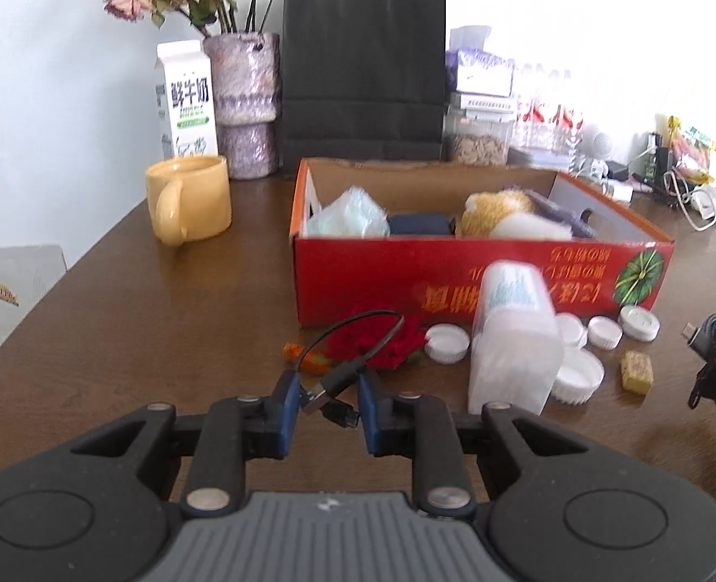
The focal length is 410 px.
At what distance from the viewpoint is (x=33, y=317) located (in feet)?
0.909

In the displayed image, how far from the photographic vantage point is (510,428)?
0.087 m

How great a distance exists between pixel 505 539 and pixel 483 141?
0.652 metres

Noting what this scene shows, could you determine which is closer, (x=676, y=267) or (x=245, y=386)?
(x=245, y=386)

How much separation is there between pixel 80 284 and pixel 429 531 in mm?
389

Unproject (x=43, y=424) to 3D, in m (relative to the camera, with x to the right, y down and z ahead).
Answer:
(-0.190, 0.084, 0.186)

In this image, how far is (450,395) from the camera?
0.233 metres

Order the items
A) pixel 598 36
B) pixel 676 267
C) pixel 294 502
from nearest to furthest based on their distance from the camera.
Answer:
1. pixel 294 502
2. pixel 676 267
3. pixel 598 36

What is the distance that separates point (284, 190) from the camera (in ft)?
1.854

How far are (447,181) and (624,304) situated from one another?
24.8cm

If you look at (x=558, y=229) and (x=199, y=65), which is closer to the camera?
(x=558, y=229)

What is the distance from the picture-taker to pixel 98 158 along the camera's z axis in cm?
67.5

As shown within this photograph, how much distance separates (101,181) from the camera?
0.699m

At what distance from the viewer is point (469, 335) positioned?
28.4 cm

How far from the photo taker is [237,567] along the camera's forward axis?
4.4 cm

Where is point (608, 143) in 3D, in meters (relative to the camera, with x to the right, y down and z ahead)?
(0.504, -0.286, 0.668)

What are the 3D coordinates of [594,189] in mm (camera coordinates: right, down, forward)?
(267, -110, 396)

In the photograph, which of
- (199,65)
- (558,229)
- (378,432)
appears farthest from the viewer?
(199,65)

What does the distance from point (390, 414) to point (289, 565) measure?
0.063 meters

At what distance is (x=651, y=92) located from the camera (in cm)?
67.0

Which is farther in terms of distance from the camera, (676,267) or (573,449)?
(676,267)

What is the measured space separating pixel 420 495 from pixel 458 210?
1.485 feet

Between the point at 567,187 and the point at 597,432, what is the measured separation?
33.9cm
